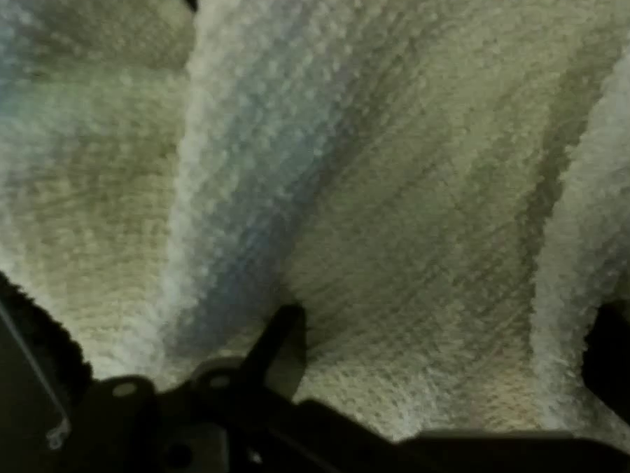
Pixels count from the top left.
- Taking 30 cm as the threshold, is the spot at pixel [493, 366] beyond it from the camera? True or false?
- false
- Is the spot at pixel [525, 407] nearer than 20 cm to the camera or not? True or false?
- true
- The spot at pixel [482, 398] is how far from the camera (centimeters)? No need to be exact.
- 13 cm
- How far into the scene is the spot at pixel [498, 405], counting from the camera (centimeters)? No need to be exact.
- 13 cm
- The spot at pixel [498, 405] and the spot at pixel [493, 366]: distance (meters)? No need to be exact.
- 0.01 m
